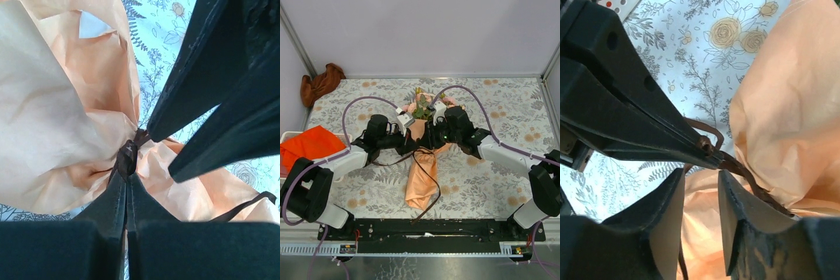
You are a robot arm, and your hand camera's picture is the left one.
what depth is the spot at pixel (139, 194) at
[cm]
Roughly 10.4cm.
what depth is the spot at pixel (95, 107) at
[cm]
Maybe 23.1cm.
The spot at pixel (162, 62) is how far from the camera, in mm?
300mm, roughly.
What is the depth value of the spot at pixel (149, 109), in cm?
Around 27.8cm.
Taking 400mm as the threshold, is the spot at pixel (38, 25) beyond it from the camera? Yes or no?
No
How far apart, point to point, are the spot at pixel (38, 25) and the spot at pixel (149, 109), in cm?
I get 13.4cm.
